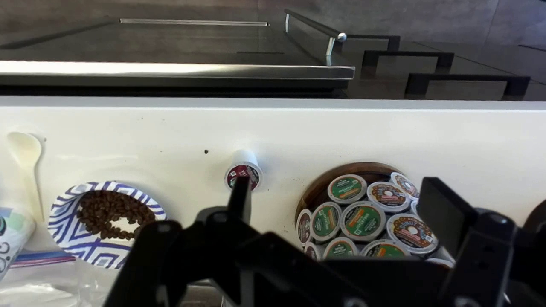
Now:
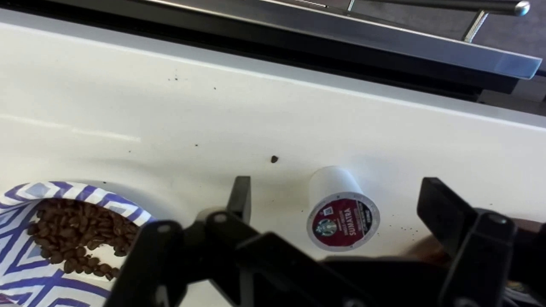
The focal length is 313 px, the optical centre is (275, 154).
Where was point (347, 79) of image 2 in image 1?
[240, 99]
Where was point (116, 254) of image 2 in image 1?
[129, 222]
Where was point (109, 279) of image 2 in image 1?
[128, 239]
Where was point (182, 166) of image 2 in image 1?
[156, 164]
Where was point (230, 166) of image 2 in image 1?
[182, 159]
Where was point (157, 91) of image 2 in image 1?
[134, 126]
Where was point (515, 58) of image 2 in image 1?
[340, 69]
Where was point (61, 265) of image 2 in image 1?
[98, 234]
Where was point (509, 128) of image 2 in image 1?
[331, 113]
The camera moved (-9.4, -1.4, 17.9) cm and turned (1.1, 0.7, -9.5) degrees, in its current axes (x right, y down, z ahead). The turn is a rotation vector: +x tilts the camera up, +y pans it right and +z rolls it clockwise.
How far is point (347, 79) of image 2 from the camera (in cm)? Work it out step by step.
In image 1: (240, 99)
Lens distortion: small
Without the rotation = (240, 99) rotated by (-1.1, -0.7, 9.5) degrees = (245, 100)
Shift in x = 245 - 347 = -102 px
Pixels from centre = 245 - 275 = -30 px
Depth = (focal length × move right - pixels from centre × move ahead) / shift = (313 × (-9.4) - (-30) × 17.9) / (-102) = (-2942.2 - (-537)) / (-102) = -2405.2 / (-102) = 23.6 cm
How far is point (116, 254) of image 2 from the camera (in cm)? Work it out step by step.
In image 1: (129, 222)
Lens distortion: small
Without the rotation = (129, 222) rotated by (-1.1, -0.7, 9.5) degrees = (114, 203)
Shift in y = 203 - 254 = -51 px
Pixels from centre = 203 - 154 = 49 px
Depth = (focal length × move down - pixels from centre × move ahead) / shift = (313 × (-1.4) - 49 × 17.9) / (-51) = (-438.2 - 877.1) / (-51) = -1315.3 / (-51) = 25.8 cm
